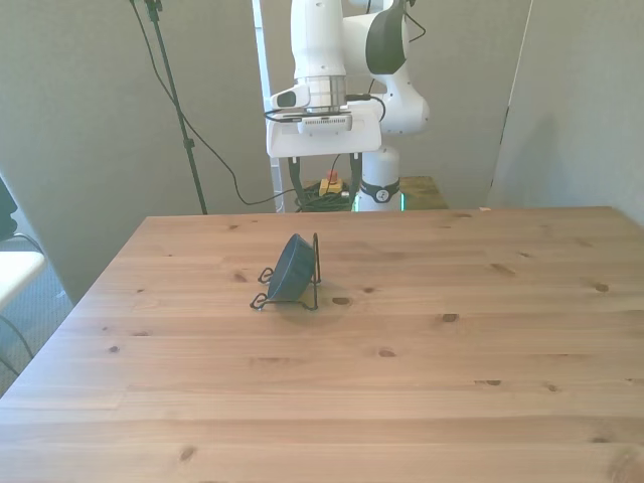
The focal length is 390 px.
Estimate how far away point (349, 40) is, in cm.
65.6
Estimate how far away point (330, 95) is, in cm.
62.7
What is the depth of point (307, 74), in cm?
61.9
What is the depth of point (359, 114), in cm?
66.1
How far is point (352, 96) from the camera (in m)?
0.664
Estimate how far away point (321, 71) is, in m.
0.614
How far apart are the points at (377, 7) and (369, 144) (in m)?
0.323
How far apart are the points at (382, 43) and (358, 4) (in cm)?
24.5
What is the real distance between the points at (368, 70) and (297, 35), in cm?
14.4
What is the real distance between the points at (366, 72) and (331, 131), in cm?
12.9
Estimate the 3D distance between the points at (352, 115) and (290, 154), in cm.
12.5
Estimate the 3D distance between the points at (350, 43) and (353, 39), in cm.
0.8
